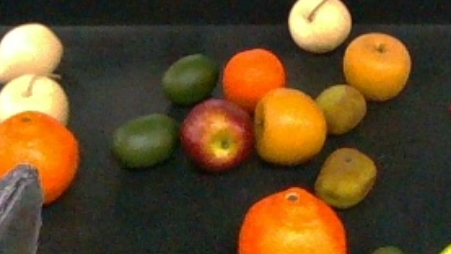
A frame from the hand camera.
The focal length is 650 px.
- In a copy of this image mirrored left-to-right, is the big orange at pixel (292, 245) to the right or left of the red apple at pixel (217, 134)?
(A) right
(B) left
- B
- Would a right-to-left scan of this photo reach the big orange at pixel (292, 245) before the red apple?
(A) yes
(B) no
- A
